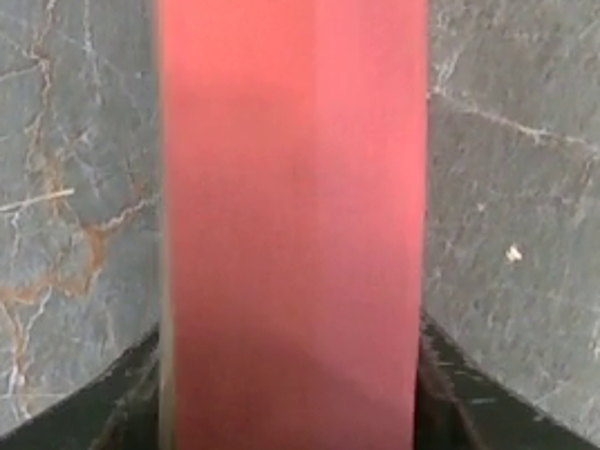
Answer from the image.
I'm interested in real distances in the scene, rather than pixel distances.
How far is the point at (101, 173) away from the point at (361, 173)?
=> About 0.099 metres apart.
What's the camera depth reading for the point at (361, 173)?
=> Estimated at 0.098 metres.
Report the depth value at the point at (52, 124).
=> 0.186 metres from the camera.
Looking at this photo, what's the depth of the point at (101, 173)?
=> Somewhere near 0.185 metres.
